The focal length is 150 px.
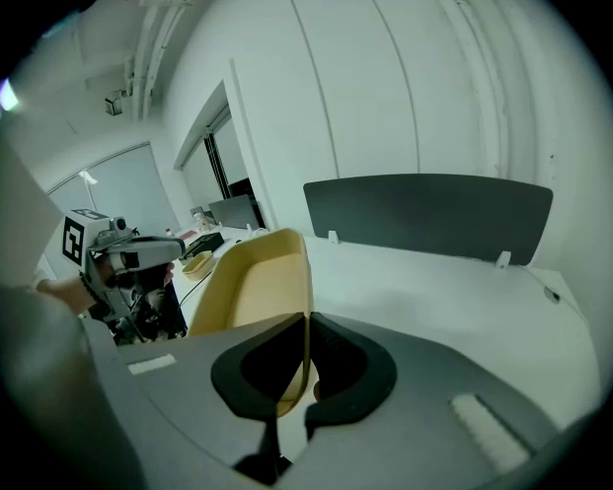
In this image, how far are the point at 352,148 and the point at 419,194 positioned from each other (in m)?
0.293

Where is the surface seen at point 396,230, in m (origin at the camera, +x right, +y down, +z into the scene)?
(0.286, -0.046, 0.431)

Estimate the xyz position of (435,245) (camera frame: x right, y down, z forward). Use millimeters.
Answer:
(397, 6, 373)

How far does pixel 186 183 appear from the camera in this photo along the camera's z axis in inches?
81.10

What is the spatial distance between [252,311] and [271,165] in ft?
2.514

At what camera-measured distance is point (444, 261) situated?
1.174 feet

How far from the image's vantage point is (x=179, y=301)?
49.8cm

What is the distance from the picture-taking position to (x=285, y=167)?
683 mm

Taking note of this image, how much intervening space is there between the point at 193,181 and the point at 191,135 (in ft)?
2.894

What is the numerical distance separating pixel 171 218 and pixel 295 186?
2523 millimetres

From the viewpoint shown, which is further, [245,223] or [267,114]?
[245,223]

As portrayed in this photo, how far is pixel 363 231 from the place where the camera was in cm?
50.4

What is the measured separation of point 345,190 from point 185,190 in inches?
112.20

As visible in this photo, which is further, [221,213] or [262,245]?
[221,213]

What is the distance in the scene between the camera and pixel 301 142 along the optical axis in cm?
56.8

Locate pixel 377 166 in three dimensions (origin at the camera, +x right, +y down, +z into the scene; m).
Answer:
(0.253, -0.279, 0.460)

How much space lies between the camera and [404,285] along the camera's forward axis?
0.347 meters

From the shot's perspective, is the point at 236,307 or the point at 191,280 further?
the point at 191,280

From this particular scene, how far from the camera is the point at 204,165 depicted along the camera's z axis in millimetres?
1422

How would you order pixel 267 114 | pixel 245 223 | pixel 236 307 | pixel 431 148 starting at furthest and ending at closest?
1. pixel 245 223
2. pixel 267 114
3. pixel 431 148
4. pixel 236 307

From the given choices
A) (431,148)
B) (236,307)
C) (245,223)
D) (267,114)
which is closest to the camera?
(236,307)

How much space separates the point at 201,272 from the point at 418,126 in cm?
100.4

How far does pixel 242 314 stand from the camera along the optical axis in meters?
0.159
